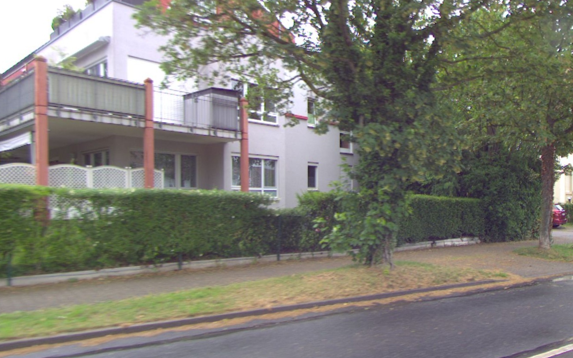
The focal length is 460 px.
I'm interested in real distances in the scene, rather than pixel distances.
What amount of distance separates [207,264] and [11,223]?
142 inches

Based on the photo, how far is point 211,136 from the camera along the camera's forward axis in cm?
1652

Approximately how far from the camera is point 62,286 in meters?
8.39

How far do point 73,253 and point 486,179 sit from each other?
47.3ft

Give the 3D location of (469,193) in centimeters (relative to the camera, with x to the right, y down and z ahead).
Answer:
(719, 54, 1723)

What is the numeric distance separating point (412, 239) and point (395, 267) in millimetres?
6266

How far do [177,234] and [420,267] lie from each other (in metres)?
5.29

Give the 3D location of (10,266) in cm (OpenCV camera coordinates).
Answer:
(-478, 149, 875)

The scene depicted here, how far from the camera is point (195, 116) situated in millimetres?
15788

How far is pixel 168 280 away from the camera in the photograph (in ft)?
28.5

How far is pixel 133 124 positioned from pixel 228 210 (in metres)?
4.78

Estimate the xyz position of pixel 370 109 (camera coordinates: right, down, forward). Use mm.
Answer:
(1703, -1359, 9219)

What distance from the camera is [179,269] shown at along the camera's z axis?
1005 centimetres

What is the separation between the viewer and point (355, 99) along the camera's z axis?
9.21 m

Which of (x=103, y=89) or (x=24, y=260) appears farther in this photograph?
(x=103, y=89)

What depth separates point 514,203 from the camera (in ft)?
57.9

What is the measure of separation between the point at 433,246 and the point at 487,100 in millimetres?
5648

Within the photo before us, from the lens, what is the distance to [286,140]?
1996cm

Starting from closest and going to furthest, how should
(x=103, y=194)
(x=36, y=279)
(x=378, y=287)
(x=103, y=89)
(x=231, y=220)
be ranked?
(x=378, y=287) → (x=36, y=279) → (x=103, y=194) → (x=231, y=220) → (x=103, y=89)

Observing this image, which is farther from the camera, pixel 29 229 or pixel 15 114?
pixel 15 114

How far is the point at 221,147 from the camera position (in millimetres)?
16667

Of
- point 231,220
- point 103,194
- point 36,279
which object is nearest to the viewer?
point 36,279
